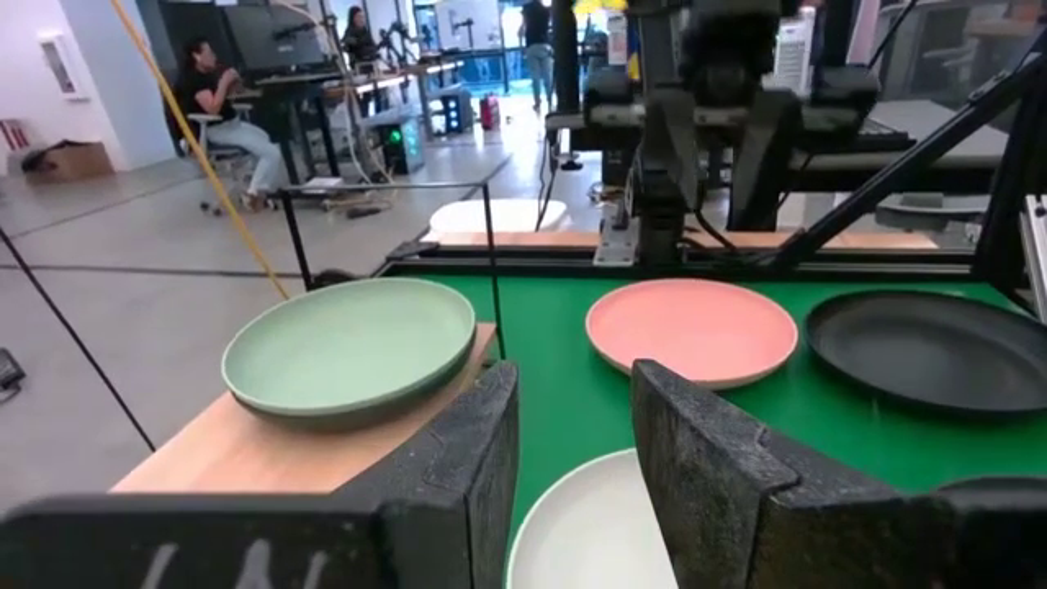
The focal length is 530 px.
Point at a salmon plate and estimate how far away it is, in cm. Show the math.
Pixel: (691, 329)
Opposite edges: (587, 312), (793, 349)
Apparent size = sqrt((793 - 587)^2 + (349 - 312)^2) = 209 px
Actual size: about 19.3 cm
Distance from the camera = focal length * actual size / apparent size = 530 * 19.3 / 209 = 48.9 cm
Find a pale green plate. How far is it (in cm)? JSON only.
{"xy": [347, 347], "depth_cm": 45.1}
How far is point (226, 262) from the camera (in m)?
3.21
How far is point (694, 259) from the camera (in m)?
0.68
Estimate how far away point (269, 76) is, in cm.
377.0
